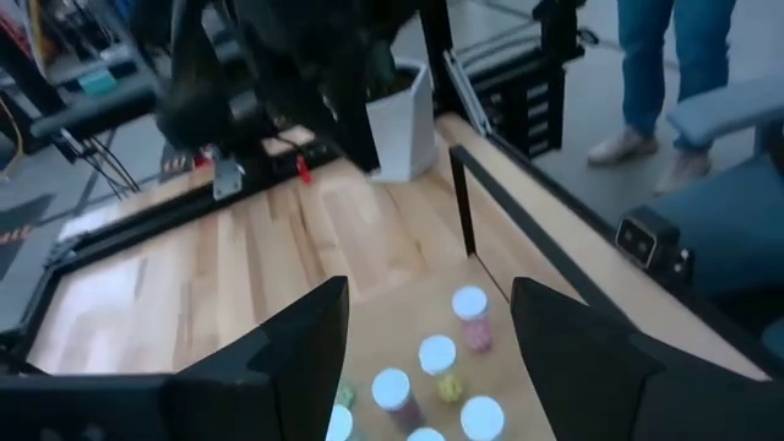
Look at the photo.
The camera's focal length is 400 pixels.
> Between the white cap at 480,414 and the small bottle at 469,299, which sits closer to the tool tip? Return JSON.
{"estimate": "white cap"}
